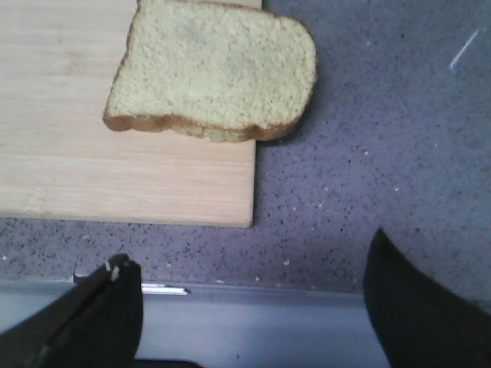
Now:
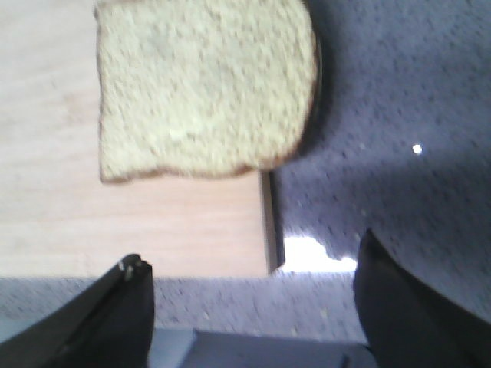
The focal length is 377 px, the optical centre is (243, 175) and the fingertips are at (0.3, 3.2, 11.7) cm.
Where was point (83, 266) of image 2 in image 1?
[36, 201]
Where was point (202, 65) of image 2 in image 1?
[229, 54]
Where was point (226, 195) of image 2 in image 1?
[223, 154]
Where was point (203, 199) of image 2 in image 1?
[200, 154]
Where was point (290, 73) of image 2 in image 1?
[297, 75]
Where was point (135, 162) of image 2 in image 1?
[148, 107]
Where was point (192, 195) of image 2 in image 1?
[190, 150]
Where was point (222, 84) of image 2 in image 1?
[244, 69]
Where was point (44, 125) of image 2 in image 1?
[36, 69]
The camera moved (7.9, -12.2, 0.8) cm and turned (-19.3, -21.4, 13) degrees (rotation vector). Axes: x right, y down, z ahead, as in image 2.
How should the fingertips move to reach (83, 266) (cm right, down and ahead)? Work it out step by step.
In image 1: (36, 201)
Lens distortion: small
Corrected for the turn = (36, 201) rotated by (19.3, 21.4, -13) degrees = (188, 103)
Shift in y = 103 - 266 = -163 px
Pixels from centre = 103 - 175 = -72 px
Depth = (focal length * move down - pixels from centre * move ahead) / shift = (377 * (-12.2) - (-72) * 0.8) / (-163) = (-4599.4 - (-57.6)) / (-163) = -4541.8 / (-163) = 27.9 cm
Right of the camera = (x - centre x) * depth / focal length = (83 - 243) * 27.9 / 377 = -11.8 cm
Down from the camera = (y - centre y) * depth / focal length = (266 - 175) * 27.9 / 377 = 6.7 cm
Offset = (right, down, depth) - fingertips = (-11.8, 6.7, 27.9) - (0.3, 3.2, 11.7) = (-12.1, 3.5, 16.2) cm
Between the fingers? no
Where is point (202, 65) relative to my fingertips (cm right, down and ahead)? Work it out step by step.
In image 1: (229, 54)
Lens distortion: small
Corrected for the turn = (229, 54) rotated by (19.3, 21.4, -13) degrees = (335, -131)
Shift in y = -131 - 65 = -196 px
Pixels from centre = -131 - 175 = -306 px
Depth = (focal length * move down - pixels from centre * move ahead) / shift = (377 * (-12.2) - (-306) * 0.8) / (-196) = (-4599.4 - (-244.8)) / (-196) = -4354.6 / (-196) = 22.2 cm
Right of the camera = (x - centre x) * depth / focal length = (202 - 243) * 22.2 / 377 = -2.4 cm
Down from the camera = (y - centre y) * depth / focal length = (65 - 175) * 22.2 / 377 = -6.5 cm
Offset = (right, down, depth) - fingertips = (-2.4, -6.5, 22.2) - (0.3, 3.2, 11.7) = (-2.7, -9.7, 10.5) cm
Between the fingers? no
